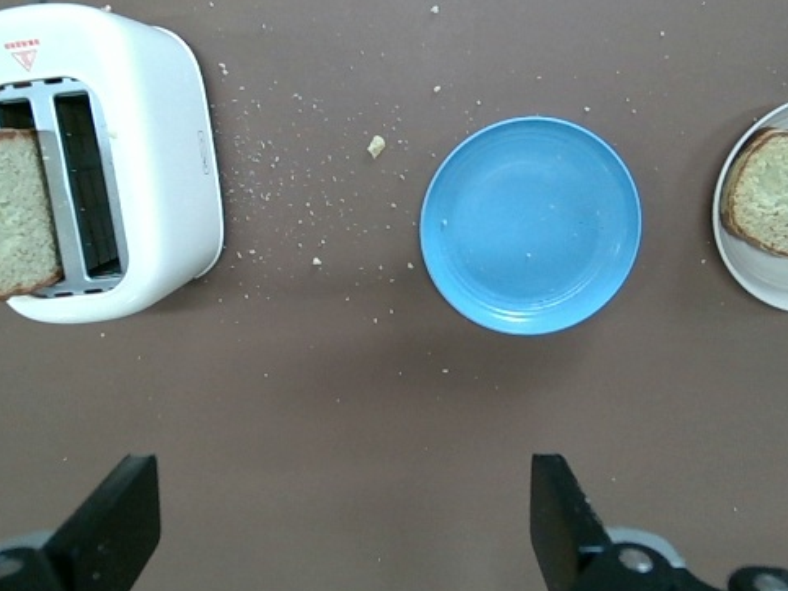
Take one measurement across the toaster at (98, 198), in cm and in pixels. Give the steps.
Real size ~ 21.4 cm
Edges: (60, 3), (122, 315)
Size in pixels = sqrt((122 - 60)**2 + (315 - 3)**2) = 318 px
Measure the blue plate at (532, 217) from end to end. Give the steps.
Real size ~ 19.4 cm
Edges: (421, 226), (640, 226)
Size in pixels = 640 - 421 = 219 px
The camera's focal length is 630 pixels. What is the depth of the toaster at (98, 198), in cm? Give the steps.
Depth = focal length * real size / size in pixels = 630 * 21.4 / 318 = 42.4 cm
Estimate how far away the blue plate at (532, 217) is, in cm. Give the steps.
Depth = focal length * real size / size in pixels = 630 * 19.4 / 219 = 55.8 cm
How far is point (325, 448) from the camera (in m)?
0.628
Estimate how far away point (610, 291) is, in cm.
57.0
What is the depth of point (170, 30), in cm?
56.5
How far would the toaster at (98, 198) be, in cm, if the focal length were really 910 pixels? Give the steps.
Depth = focal length * real size / size in pixels = 910 * 21.4 / 318 = 61.2 cm
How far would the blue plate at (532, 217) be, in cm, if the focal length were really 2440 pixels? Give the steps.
Depth = focal length * real size / size in pixels = 2440 * 19.4 / 219 = 216.1 cm
